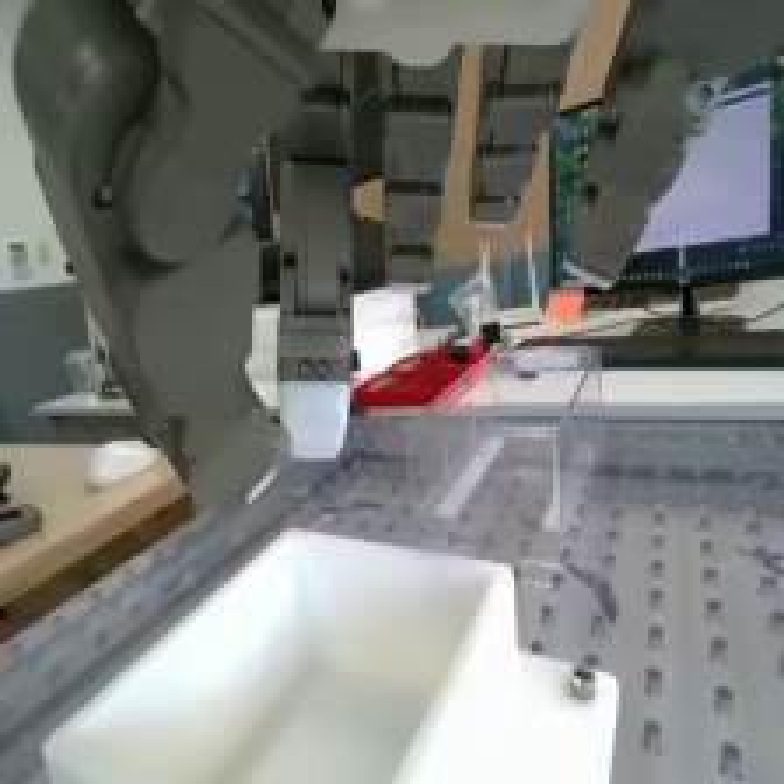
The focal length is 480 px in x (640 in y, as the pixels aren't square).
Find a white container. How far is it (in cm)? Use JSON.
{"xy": [327, 659], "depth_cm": 20.1}
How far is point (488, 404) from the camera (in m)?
0.462
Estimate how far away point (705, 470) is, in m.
0.348
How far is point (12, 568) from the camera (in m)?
0.468
